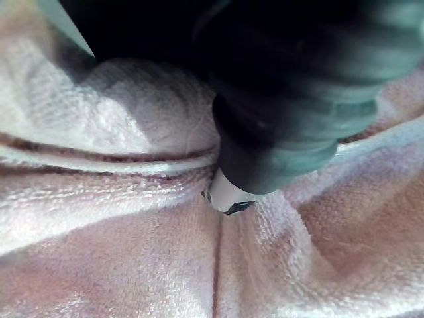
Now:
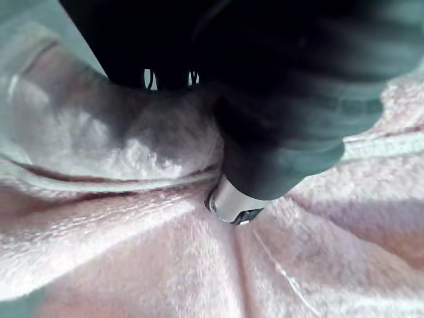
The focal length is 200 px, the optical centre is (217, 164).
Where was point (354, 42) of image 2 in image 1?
on the gripper
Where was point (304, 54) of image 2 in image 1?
on the gripper
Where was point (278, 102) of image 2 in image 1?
on the gripper
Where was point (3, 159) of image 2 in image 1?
out of view
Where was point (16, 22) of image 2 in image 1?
out of view
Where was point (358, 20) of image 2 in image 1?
on the gripper
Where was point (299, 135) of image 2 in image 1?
on the gripper
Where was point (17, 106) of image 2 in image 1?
out of view
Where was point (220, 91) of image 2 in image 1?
on the gripper
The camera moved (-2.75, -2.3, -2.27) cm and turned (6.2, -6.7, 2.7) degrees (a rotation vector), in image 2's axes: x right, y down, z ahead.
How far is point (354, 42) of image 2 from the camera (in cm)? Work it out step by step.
In image 1: it moves with the camera, so can't triangulate
Depth by eye ≈ 4.7 cm
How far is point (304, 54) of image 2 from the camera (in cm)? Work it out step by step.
In image 1: it moves with the camera, so can't triangulate
Depth by eye ≈ 5.3 cm
